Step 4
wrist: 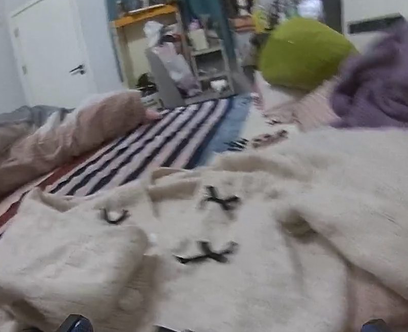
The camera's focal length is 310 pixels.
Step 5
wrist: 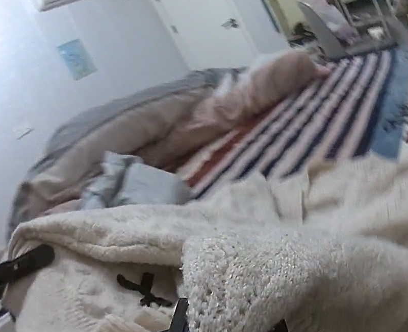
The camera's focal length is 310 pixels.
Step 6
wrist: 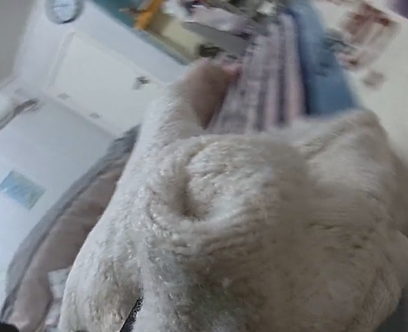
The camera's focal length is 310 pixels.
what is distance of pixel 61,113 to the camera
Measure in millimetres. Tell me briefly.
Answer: That's 3603 mm.
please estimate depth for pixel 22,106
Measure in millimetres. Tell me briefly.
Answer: That's 3280 mm.
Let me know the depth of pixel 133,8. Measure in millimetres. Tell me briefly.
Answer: Around 2805 mm.
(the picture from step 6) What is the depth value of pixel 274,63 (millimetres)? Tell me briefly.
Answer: Its depth is about 798 mm.
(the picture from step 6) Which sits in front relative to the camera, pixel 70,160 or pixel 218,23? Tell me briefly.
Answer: Closer: pixel 218,23
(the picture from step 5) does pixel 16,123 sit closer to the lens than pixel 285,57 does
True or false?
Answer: false
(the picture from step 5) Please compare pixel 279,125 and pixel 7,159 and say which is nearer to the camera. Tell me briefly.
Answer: Pixel 279,125 is nearer the lens.
